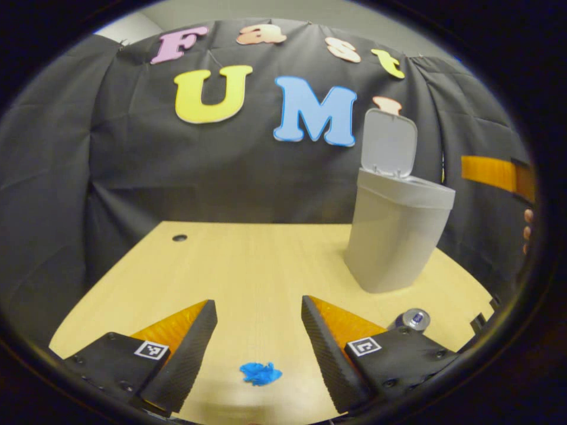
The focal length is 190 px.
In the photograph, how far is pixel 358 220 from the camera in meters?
0.490

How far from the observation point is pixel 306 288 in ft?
1.389

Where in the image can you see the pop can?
[410, 319]

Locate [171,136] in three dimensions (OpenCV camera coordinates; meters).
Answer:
(-0.410, -0.336, 0.570)

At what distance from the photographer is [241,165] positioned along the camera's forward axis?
2.189 feet

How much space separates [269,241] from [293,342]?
418mm

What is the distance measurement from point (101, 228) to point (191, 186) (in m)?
0.650

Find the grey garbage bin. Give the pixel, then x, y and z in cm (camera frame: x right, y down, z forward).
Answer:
(391,235), at (23.3, 5.3, 35.3)

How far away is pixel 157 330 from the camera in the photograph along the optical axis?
6.9cm

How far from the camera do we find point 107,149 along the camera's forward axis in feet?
1.693

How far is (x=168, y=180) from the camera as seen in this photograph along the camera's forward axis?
2.108 feet

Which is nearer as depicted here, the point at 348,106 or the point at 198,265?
the point at 198,265

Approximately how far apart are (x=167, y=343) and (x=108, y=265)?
4.170 feet

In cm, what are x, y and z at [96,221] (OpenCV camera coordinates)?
(-99.6, 4.7, 64.0)

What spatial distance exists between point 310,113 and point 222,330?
0.782 metres

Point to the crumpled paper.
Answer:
(260, 373)

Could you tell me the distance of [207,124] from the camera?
57.8 centimetres

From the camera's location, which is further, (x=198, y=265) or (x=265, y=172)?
(x=265, y=172)

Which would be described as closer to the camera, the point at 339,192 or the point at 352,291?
the point at 352,291

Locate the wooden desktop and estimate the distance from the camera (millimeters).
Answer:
(244, 266), 490 millimeters

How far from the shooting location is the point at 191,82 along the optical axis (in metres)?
0.485
